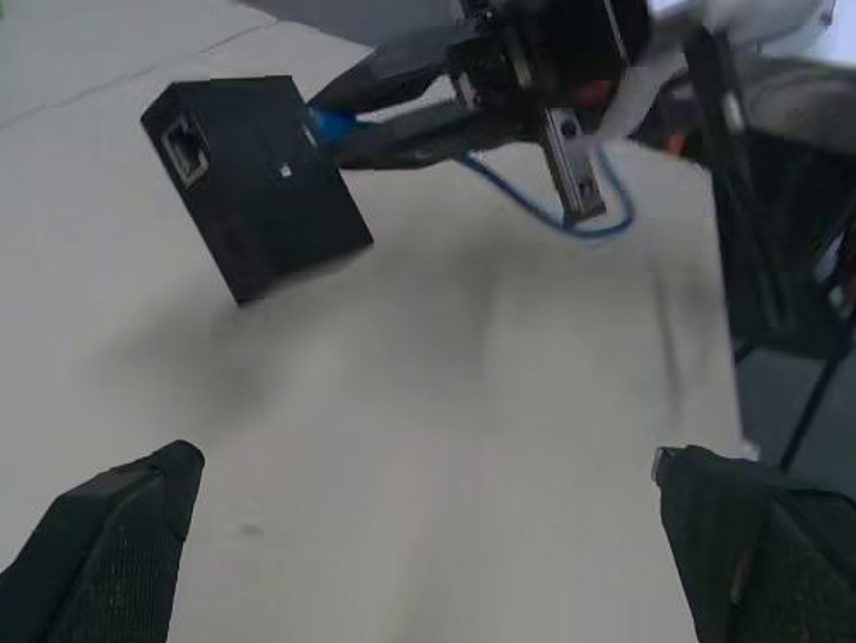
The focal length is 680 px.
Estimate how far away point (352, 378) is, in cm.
25.5
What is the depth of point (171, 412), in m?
0.22
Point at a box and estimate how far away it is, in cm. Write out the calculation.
Position in the image: (257, 188)
Endpoints: (207, 81), (301, 270)
Apparent size = √((301 − 207)² + (270 − 81)²) = 211 px
True size ≈ 5.8 cm
Distance = focal length × true size ÷ apparent size = 680 × 5.8 ÷ 211 = 18.7 cm
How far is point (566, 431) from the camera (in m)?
0.27
